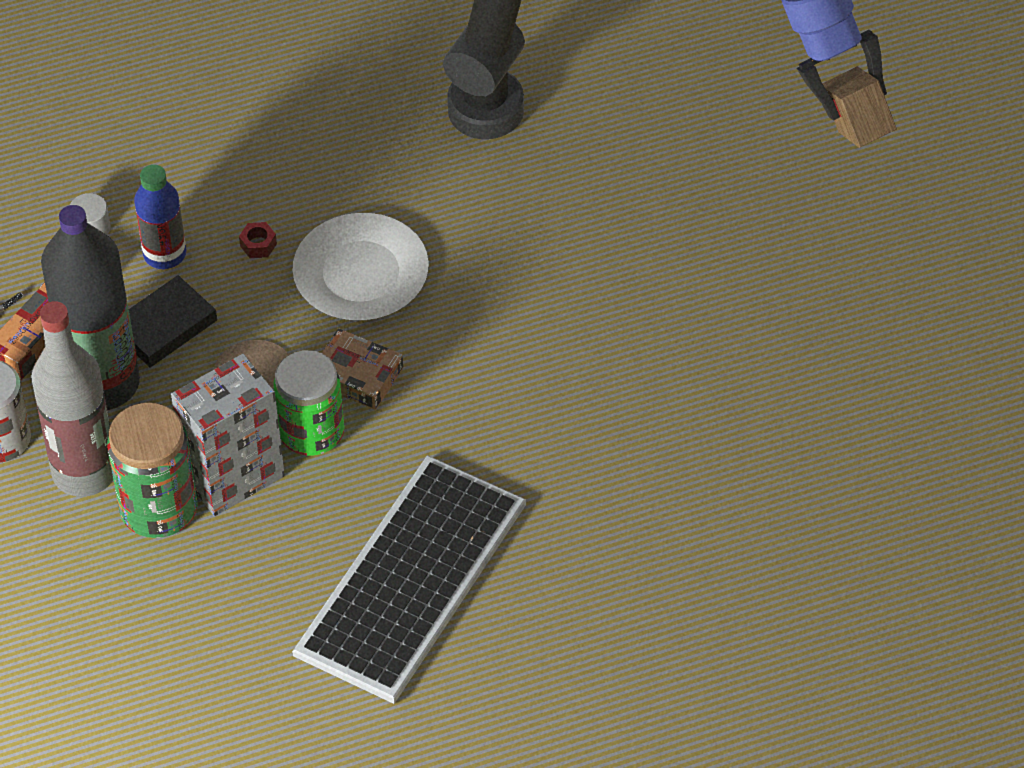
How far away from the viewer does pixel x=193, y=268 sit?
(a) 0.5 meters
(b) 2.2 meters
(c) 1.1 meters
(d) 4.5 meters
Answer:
(d)
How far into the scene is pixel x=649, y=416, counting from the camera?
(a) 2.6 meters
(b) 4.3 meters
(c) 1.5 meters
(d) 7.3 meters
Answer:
(b)
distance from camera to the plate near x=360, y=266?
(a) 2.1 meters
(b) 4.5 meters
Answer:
(b)
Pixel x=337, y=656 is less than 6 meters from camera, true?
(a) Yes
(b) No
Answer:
(a)
